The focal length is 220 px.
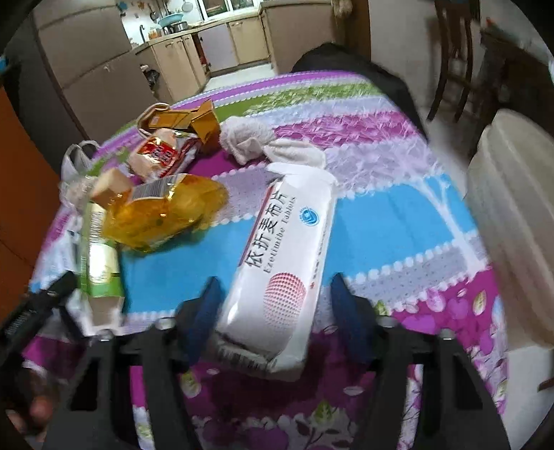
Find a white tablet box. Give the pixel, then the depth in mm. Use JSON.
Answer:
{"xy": [282, 273], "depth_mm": 110}

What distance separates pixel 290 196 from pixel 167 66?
185.8 cm

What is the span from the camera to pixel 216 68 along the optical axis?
2.335 meters

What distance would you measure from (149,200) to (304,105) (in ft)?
0.723

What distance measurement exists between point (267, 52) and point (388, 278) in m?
3.123

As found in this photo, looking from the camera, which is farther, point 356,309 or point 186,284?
point 186,284

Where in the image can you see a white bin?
(517, 220)

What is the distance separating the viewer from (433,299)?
0.332ft

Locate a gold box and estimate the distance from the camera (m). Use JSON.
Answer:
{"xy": [189, 120], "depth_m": 0.188}

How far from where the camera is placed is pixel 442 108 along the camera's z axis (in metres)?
1.157

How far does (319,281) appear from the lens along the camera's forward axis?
116 mm

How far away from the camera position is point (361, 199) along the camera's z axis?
15.2 cm

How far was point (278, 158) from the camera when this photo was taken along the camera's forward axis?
0.184m

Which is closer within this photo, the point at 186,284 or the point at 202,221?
the point at 186,284

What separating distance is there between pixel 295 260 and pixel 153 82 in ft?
5.402

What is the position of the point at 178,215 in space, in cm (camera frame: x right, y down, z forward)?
(-6.8, -0.7, 14.0)

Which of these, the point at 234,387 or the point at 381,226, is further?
the point at 381,226

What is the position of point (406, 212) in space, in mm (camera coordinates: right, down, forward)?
(94, -9, 139)

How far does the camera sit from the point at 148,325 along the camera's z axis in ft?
0.402

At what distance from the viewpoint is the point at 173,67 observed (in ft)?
4.284
